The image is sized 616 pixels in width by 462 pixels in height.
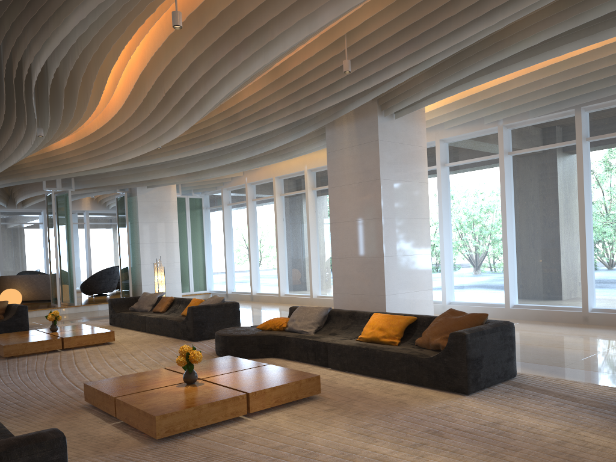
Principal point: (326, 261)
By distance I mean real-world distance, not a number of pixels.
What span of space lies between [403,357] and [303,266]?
9.14 m

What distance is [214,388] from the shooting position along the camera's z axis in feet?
15.3

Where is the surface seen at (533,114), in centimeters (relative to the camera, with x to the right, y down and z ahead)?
(354, -251, 910)

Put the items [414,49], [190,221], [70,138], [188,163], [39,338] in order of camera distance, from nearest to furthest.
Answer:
[414,49] → [39,338] → [70,138] → [188,163] → [190,221]

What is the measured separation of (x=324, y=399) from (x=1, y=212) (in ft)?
64.6

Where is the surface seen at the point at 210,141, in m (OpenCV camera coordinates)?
(-2.29, -2.38, 10.49)

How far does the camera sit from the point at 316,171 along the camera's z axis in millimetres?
13733

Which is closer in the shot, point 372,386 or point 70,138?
point 372,386

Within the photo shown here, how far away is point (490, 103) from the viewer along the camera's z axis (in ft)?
30.1

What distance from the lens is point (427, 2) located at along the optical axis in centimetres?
544

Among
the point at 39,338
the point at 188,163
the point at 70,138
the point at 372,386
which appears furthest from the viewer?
the point at 188,163

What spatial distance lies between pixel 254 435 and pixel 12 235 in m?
20.0

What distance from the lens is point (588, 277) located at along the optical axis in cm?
864

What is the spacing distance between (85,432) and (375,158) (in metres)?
5.96

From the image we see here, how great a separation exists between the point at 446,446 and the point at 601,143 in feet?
22.5

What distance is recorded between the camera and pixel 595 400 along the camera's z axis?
451 cm

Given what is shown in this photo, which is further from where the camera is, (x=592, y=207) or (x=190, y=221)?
(x=190, y=221)

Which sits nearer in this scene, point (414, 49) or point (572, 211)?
point (414, 49)

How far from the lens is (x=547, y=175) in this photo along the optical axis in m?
9.25

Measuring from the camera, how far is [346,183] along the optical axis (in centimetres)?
915

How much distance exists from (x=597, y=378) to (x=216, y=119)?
7512 millimetres

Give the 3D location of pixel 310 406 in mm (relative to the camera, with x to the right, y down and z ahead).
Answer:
(-140, 1280, 4723)

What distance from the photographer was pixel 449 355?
193 inches
